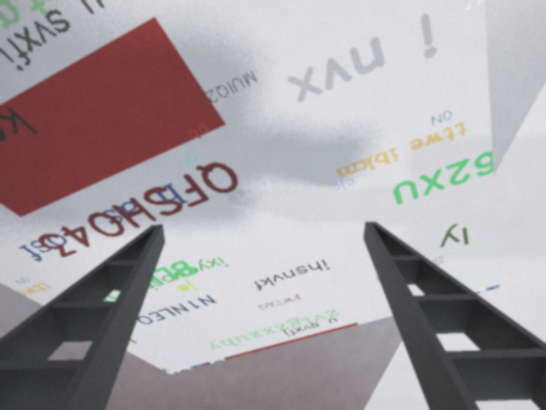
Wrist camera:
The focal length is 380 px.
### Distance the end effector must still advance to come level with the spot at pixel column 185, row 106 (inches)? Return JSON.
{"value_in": 0.7}

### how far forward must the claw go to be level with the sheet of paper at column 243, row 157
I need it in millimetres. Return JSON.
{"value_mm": 24}

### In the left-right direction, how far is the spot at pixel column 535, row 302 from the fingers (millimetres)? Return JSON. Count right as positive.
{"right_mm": 155}

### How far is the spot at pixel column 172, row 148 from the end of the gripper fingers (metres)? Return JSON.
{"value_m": 0.042}

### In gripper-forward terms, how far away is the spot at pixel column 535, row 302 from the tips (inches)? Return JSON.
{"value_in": 2.5}

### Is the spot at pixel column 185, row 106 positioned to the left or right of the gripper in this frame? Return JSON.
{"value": "left"}

